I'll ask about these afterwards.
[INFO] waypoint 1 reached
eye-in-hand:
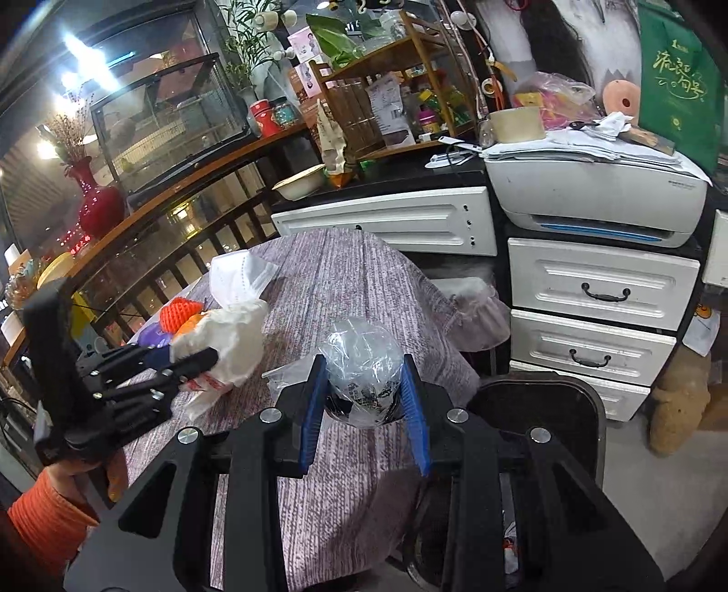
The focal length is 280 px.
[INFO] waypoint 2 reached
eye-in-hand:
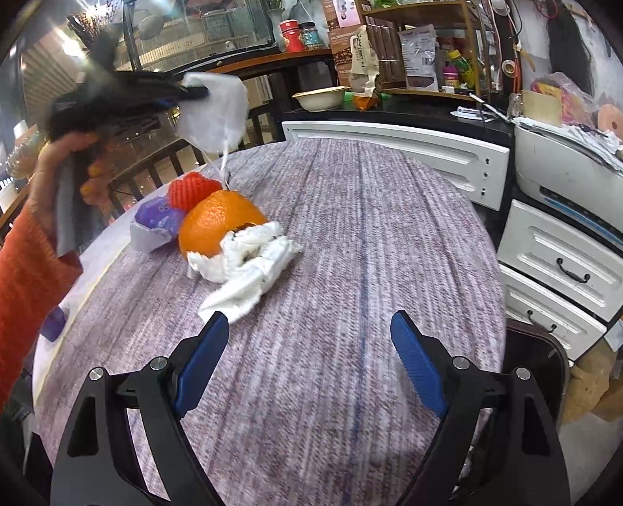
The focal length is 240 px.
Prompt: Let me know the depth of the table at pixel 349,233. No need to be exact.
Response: Depth: 24 centimeters.

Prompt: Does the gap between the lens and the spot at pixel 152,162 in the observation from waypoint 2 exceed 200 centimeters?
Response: Nope

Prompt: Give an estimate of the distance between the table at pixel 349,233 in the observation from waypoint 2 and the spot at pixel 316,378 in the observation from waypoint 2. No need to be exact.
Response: roughly 14 centimeters

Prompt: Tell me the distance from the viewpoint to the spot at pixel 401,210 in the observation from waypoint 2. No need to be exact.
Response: Somewhere near 25 centimeters.

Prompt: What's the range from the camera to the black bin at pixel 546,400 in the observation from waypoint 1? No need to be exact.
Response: Approximately 31 centimeters.

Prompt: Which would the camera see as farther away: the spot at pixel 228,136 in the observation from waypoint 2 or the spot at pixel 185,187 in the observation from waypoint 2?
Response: The spot at pixel 185,187 in the observation from waypoint 2, I'd say.

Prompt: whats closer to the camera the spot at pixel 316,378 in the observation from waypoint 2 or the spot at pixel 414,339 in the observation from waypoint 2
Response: The spot at pixel 414,339 in the observation from waypoint 2 sits closer.

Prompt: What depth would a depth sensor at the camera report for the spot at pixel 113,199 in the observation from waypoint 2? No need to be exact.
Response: Maybe 98 centimeters.

